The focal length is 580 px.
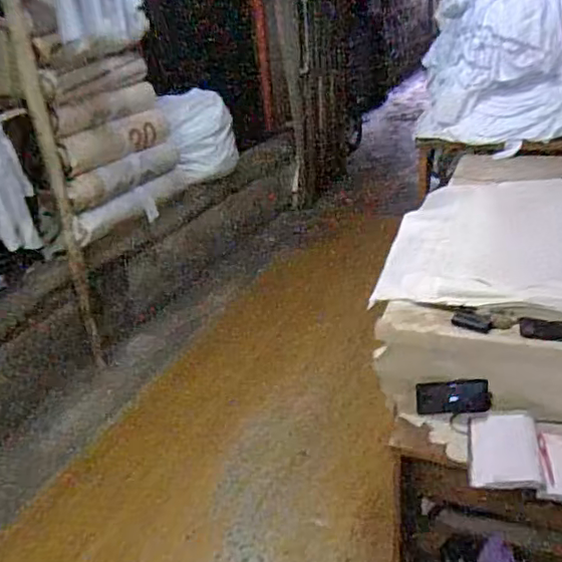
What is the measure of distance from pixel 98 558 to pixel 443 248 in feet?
4.29

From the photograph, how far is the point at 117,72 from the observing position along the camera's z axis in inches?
96.65

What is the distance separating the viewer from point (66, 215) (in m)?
2.21

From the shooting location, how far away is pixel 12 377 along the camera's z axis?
85.07 inches

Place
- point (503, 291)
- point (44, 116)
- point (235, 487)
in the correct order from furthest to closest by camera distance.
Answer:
1. point (44, 116)
2. point (235, 487)
3. point (503, 291)

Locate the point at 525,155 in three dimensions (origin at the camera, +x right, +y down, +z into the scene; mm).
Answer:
(1007, -519, 2388)

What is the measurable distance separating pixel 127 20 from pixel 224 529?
174.5 cm

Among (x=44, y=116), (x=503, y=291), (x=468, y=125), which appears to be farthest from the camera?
(x=468, y=125)

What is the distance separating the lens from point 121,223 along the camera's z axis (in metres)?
2.55

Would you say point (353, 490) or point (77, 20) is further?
point (77, 20)

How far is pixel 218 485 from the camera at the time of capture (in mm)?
1879

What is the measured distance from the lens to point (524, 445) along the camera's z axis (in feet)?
3.99

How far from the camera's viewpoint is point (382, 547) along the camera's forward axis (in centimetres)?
154.5

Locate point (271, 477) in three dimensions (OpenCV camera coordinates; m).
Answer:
(-0.031, 0.631, 1.864)

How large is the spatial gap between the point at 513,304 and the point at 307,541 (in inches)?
35.19

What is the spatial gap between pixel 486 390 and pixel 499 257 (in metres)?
0.44

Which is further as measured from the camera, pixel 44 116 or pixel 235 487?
pixel 44 116

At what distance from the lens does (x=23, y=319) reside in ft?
7.20

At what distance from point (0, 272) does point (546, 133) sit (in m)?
2.18

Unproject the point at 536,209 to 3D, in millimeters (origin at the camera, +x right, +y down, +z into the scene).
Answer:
(783, -220, 1776)

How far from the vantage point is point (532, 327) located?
4.248 ft

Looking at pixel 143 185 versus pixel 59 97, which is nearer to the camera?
pixel 59 97

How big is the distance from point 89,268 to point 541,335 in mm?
1776
